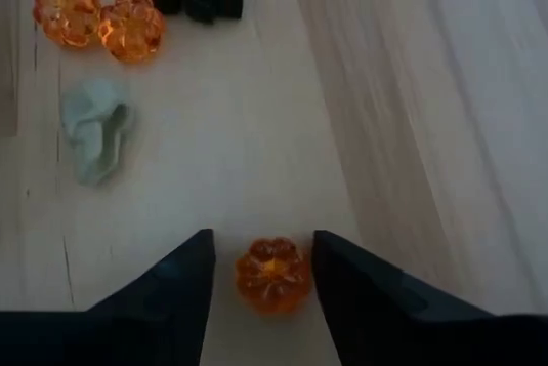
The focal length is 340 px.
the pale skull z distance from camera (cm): 10.4
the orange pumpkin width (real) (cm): 2.2
